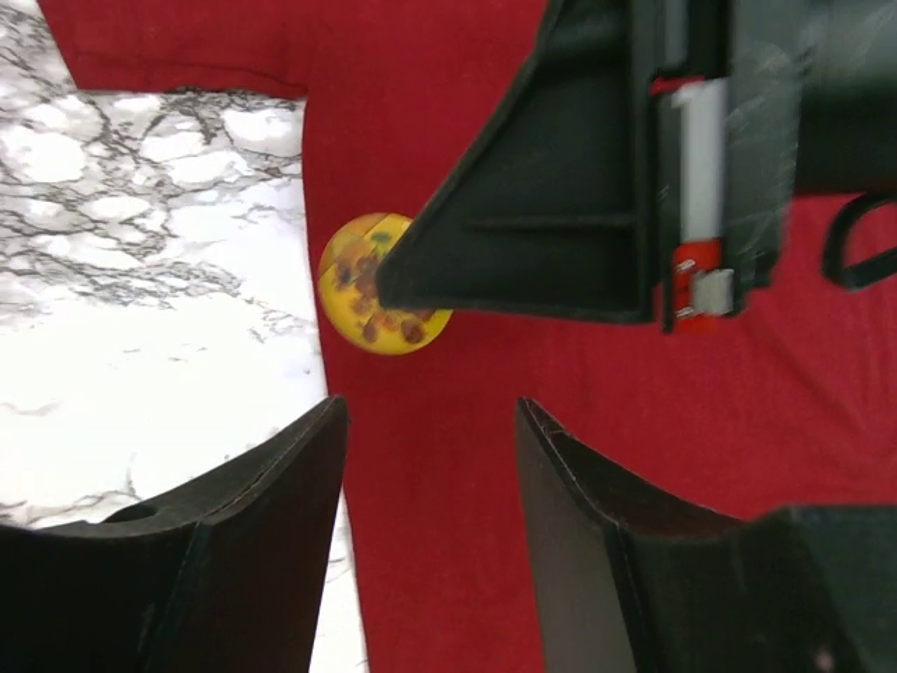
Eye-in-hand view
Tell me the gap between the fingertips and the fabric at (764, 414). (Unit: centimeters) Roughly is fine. 28 centimetres
